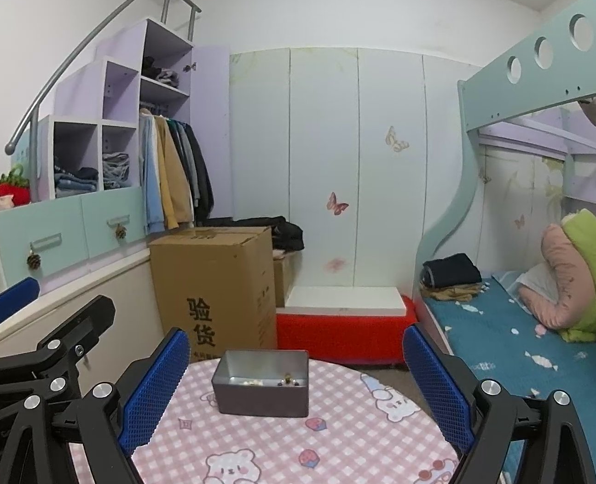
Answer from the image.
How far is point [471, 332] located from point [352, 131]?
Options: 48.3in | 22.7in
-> 48.3in
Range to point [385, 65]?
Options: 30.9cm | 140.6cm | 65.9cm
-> 140.6cm
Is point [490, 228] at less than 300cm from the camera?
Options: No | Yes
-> Yes
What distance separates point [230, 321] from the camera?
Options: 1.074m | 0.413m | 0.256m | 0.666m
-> 1.074m
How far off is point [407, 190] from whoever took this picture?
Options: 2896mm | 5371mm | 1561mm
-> 1561mm
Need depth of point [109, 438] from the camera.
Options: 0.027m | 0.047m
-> 0.047m
